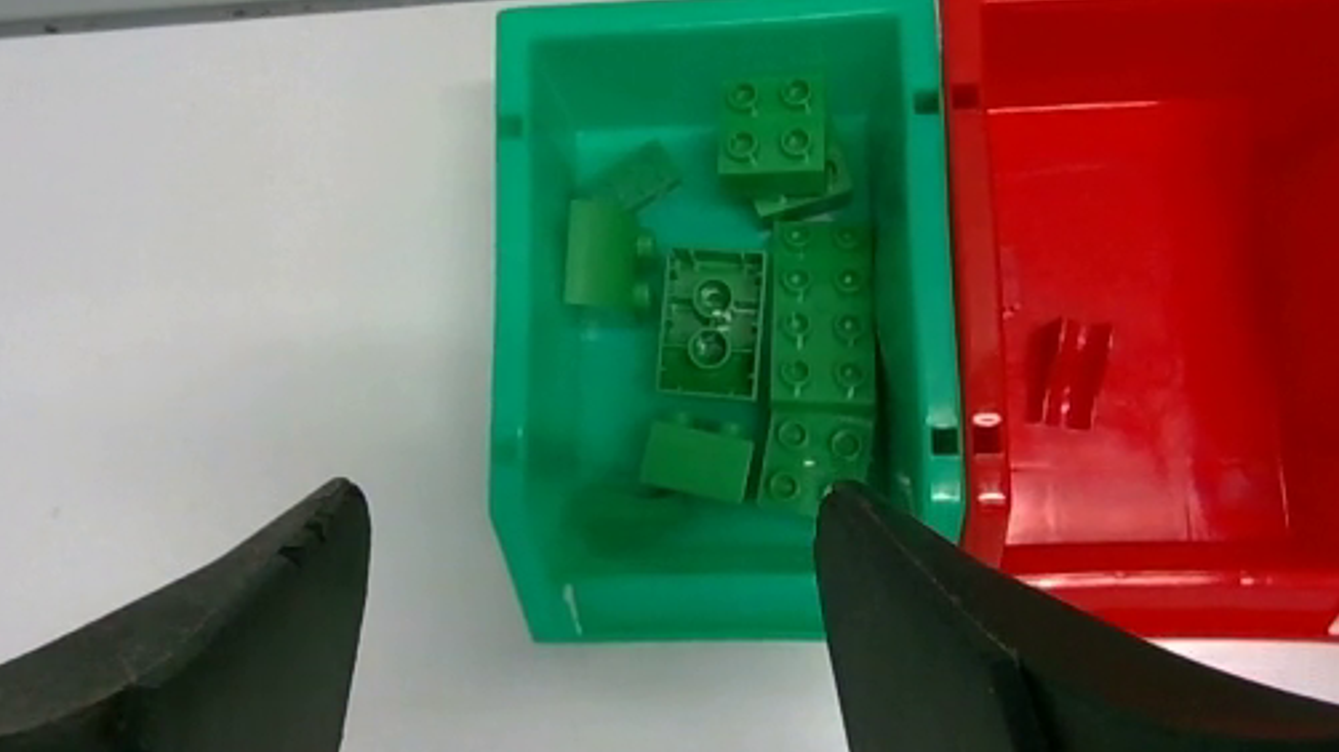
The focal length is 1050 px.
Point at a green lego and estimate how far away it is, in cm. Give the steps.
Pixel: (713, 286)
Endpoints: (706, 397), (717, 250)
Size in the image = √((717 - 706)² + (397 - 250)²) = 147 px
Actual size ≈ 4.8 cm
Distance = focal length × actual size / size in the image = 1050 × 4.8 / 147 = 34.3 cm
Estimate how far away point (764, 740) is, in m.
0.33
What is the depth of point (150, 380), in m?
0.38
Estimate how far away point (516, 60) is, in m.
0.29
